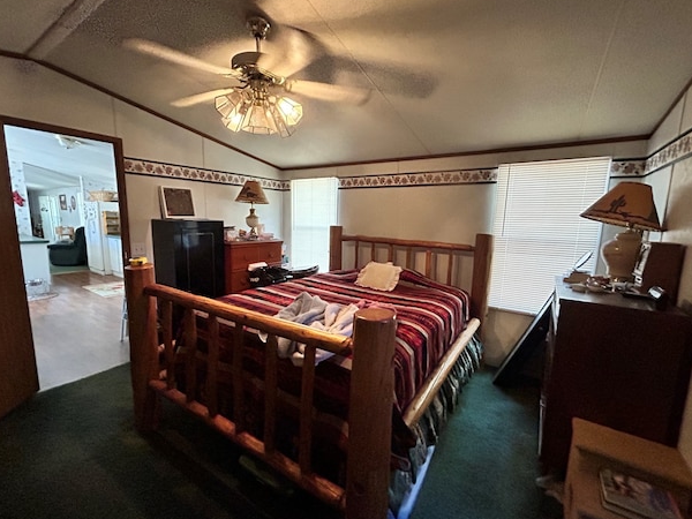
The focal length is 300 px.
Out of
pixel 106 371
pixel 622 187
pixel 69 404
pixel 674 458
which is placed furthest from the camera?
pixel 106 371

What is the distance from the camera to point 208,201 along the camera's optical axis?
129 inches

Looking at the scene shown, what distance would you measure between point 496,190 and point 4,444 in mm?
3815

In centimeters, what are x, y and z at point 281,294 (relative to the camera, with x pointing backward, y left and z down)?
(-227, 49, 27)

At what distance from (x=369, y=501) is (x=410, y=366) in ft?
1.89

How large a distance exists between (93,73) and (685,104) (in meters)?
3.64

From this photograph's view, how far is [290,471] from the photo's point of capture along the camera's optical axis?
122 centimetres

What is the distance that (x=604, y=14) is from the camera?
3.89ft

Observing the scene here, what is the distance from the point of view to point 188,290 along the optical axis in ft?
9.35

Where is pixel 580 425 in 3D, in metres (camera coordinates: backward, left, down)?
(-1.40, -1.07, 0.76)

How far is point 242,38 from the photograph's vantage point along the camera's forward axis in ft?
5.24

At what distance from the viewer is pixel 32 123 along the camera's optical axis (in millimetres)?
2045

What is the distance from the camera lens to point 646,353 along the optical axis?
1.32m

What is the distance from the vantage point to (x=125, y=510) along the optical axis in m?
1.34

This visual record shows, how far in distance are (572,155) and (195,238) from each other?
10.9ft

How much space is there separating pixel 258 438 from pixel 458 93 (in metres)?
2.25

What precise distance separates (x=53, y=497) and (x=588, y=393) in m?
2.56

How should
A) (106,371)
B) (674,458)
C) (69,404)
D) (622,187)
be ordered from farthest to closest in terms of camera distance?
1. (106,371)
2. (69,404)
3. (622,187)
4. (674,458)

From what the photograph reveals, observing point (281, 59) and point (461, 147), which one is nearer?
point (281, 59)

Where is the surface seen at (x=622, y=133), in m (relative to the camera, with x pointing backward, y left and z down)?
(-2.16, -1.94, -0.89)

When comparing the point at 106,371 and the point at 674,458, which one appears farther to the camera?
the point at 106,371

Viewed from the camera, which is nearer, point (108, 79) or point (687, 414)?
point (687, 414)

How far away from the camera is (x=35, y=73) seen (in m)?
2.04
